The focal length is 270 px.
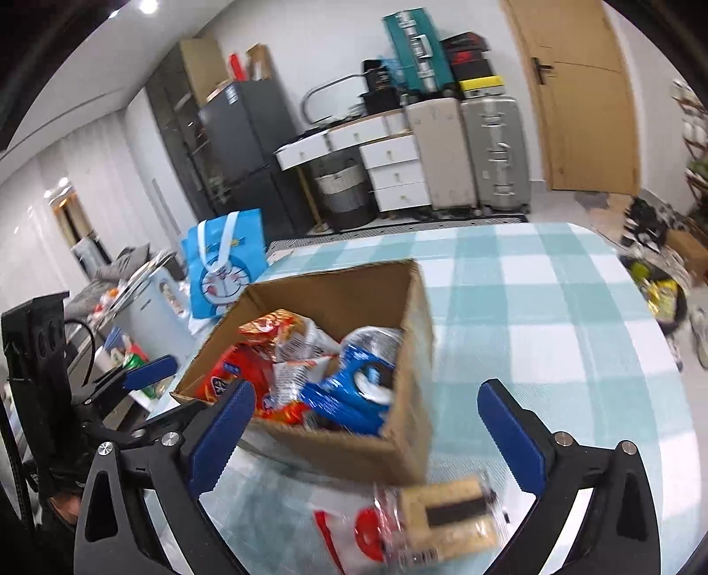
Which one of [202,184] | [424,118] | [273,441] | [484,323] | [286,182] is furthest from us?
[202,184]

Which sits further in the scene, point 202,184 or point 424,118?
point 202,184

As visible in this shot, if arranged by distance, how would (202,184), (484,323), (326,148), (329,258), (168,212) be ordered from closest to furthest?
(484,323), (329,258), (326,148), (202,184), (168,212)

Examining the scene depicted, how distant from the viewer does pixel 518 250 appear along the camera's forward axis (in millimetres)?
388

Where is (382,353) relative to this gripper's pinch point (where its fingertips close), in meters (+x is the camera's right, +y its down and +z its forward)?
(0.012, 0.001, 0.083)

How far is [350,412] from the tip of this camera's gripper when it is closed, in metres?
0.03

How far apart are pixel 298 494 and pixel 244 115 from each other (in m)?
2.49

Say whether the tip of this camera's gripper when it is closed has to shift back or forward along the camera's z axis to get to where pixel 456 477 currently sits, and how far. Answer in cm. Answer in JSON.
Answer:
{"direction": "forward", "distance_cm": 4.5}

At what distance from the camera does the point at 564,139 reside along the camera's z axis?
4.728 ft

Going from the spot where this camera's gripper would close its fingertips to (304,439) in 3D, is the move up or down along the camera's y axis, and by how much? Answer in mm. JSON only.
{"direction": "down", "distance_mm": 37}

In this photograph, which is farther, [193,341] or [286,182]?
[286,182]

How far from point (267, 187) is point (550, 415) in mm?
2435

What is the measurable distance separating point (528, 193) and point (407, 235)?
137.7 cm

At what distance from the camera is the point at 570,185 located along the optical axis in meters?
1.66

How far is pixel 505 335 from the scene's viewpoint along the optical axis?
0.27 meters

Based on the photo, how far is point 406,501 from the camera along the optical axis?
141 mm

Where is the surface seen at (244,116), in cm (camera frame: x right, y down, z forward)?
(-101.1, -158.5, 168.6)

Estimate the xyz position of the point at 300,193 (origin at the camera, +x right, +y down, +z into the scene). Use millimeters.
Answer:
(-586, -1004, 2239)

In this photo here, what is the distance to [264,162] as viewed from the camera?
1.95 metres

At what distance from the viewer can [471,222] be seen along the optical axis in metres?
1.57

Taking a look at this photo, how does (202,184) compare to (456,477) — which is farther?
(202,184)

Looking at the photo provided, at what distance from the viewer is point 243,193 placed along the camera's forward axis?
7.399 ft

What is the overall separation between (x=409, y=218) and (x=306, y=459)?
6.275ft

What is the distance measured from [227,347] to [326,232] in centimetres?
209.4

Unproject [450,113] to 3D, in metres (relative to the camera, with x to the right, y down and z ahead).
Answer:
(0.502, -1.144, 1.257)

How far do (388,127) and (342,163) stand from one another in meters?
0.82

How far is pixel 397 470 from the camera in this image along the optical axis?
129 millimetres
